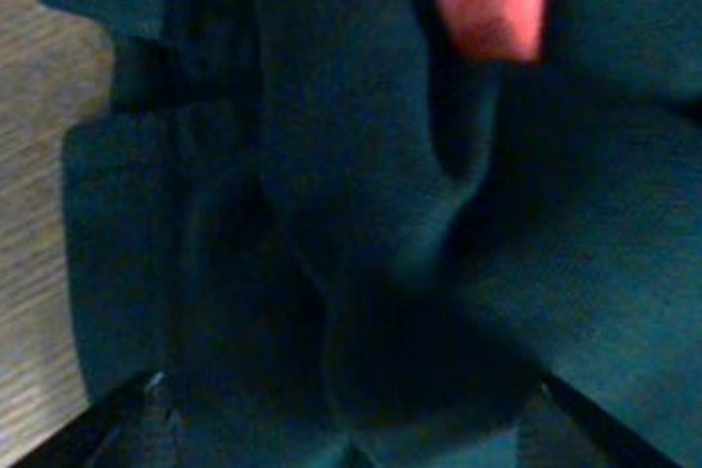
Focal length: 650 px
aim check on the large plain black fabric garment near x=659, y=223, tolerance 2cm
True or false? False
